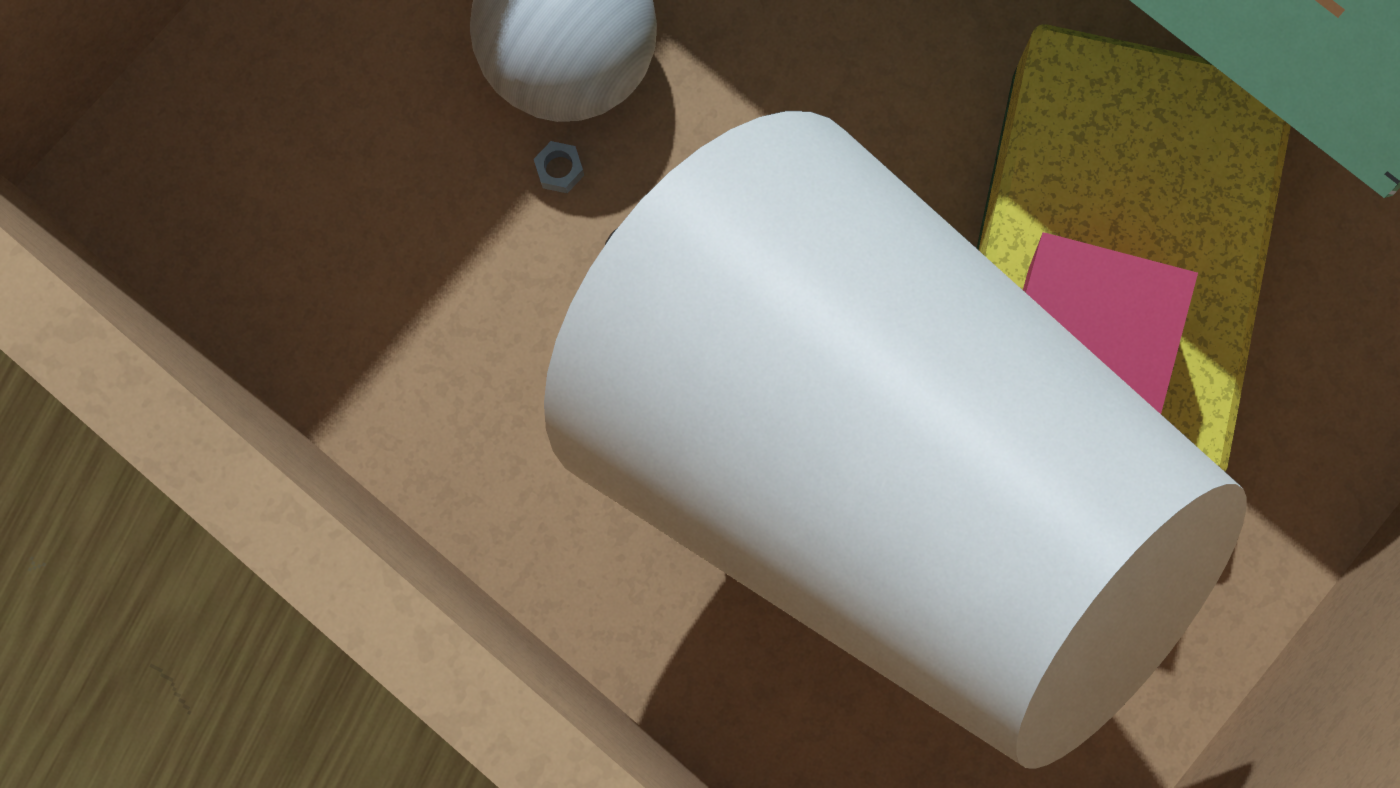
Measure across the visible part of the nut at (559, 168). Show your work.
Physical size ≈ 1.2 cm
Endpoints: (550, 141), (567, 192)
Size in pixels = √((567 - 550)² + (192 - 141)²) = 54 px
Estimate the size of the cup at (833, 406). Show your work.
Physical size ≈ 11.8 cm
Endpoints: (618, 227), (1152, 672)
Size in pixels = √((1152 - 618)² + (672 - 227)²) = 695 px
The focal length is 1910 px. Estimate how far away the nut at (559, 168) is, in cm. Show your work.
Depth = focal length · physical size / size in pixels = 1910 · 1.2 / 54 = 42.4 cm
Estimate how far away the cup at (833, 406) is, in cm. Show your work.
Depth = focal length · physical size / size in pixels = 1910 · 11.8 / 695 = 32.4 cm
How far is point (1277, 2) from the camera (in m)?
0.318
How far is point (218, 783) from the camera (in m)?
0.405
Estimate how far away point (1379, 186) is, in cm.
32.6
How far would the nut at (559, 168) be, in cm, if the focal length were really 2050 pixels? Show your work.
Depth = focal length · physical size / size in pixels = 2050 · 1.2 / 54 = 45.6 cm
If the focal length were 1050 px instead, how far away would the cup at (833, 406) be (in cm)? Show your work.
Depth = focal length · physical size / size in pixels = 1050 · 11.8 / 695 = 17.8 cm
